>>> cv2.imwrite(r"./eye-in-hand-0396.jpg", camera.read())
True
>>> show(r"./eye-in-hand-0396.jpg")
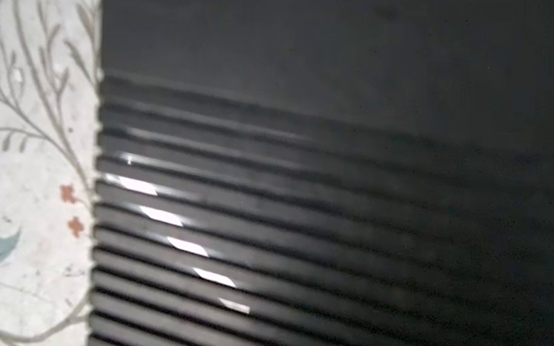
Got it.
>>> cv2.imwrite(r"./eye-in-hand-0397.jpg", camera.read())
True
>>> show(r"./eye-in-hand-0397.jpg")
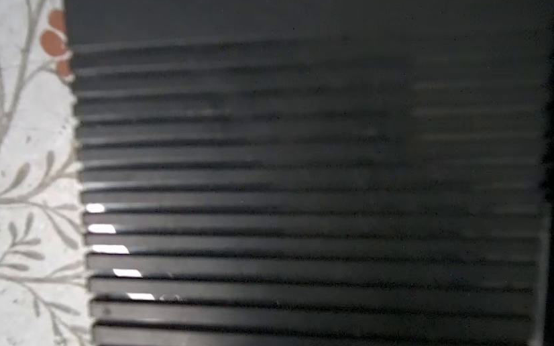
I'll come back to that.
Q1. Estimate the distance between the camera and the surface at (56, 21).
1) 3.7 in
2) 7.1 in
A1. 1

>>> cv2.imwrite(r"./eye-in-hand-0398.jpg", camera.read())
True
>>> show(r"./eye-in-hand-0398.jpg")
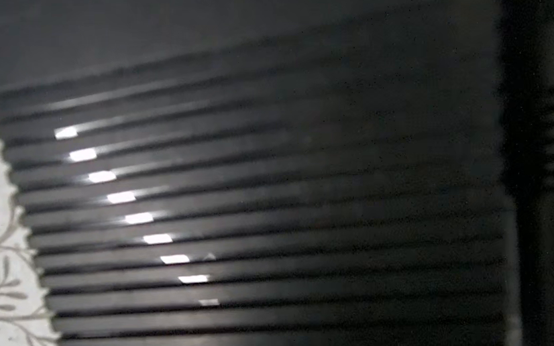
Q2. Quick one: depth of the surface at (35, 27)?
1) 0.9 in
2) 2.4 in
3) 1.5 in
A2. 2

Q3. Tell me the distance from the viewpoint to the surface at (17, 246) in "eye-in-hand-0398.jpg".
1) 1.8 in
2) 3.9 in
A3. 2

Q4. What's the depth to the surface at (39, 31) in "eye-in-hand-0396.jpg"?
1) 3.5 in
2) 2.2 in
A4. 1

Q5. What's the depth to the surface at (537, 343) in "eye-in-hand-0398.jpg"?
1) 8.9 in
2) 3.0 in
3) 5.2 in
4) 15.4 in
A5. 2

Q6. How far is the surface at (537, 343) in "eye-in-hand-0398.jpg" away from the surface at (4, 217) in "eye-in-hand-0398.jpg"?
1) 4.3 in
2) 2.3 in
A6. 1

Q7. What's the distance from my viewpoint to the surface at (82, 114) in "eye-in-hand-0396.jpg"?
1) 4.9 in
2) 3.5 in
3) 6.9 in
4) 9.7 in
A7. 2

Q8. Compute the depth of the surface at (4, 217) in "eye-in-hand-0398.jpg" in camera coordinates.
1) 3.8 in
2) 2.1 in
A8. 1

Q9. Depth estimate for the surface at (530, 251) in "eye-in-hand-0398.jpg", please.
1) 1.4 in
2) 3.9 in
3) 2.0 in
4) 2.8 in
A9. 4

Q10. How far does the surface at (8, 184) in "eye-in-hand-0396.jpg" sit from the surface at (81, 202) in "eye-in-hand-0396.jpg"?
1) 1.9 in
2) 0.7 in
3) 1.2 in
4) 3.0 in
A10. 2

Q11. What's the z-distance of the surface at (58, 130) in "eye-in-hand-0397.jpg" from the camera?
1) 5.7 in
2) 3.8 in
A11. 2

